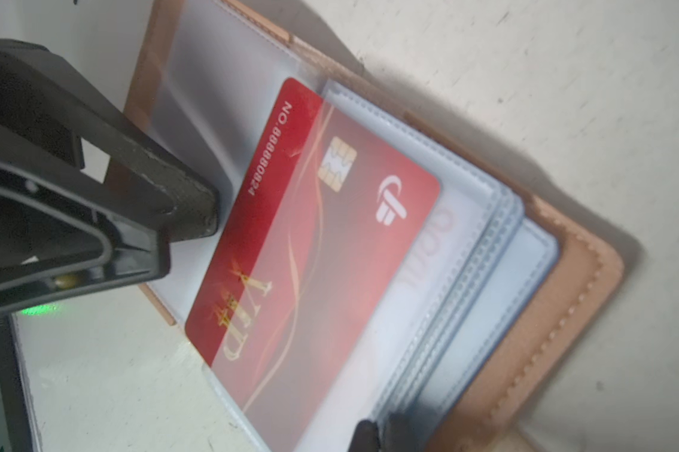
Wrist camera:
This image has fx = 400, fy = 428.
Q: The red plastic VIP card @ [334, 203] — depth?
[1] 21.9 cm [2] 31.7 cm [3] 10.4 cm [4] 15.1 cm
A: 3
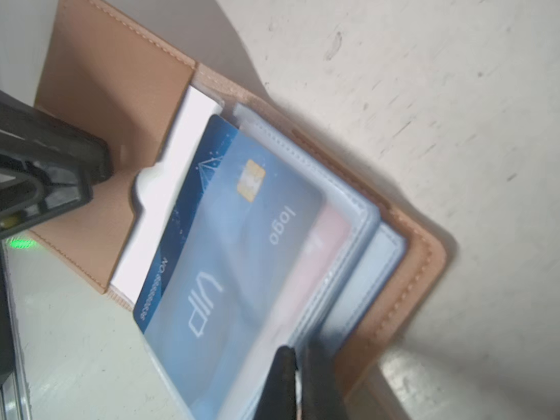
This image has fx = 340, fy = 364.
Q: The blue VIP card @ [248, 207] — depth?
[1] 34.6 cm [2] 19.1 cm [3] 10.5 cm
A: 3
